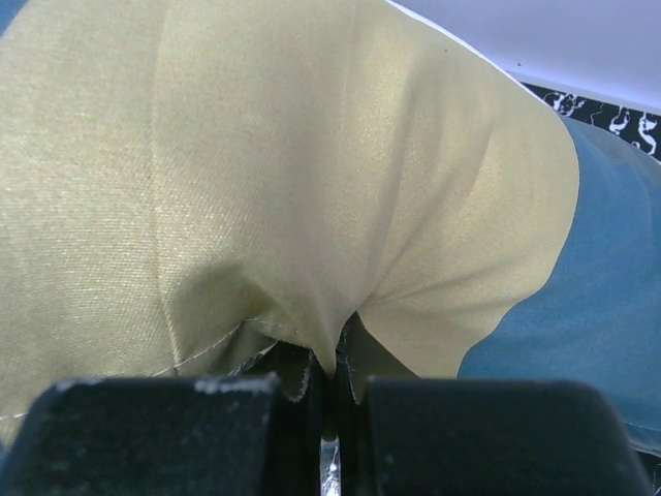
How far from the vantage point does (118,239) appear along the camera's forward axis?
79mm

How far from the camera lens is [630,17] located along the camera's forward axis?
0.52 meters

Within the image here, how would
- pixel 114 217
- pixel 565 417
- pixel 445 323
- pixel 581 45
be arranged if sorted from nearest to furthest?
pixel 565 417
pixel 114 217
pixel 445 323
pixel 581 45

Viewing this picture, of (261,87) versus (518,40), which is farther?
(518,40)

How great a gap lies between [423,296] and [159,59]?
0.12 metres

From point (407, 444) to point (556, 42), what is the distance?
707mm

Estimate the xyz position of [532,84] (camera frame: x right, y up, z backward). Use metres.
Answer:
(0.307, 0.261, -0.622)

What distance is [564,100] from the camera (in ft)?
1.99

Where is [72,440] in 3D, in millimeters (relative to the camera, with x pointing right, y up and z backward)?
(-20, -14, -31)

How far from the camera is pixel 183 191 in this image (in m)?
0.08

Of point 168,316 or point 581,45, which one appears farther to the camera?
point 581,45

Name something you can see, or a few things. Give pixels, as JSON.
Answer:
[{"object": "tan pillowcase", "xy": [310, 207]}]

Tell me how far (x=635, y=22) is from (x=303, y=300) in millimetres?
656

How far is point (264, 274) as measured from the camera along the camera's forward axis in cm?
8.8

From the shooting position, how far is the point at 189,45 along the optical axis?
0.300 ft

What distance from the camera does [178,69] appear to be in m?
0.09

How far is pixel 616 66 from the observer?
57.7cm
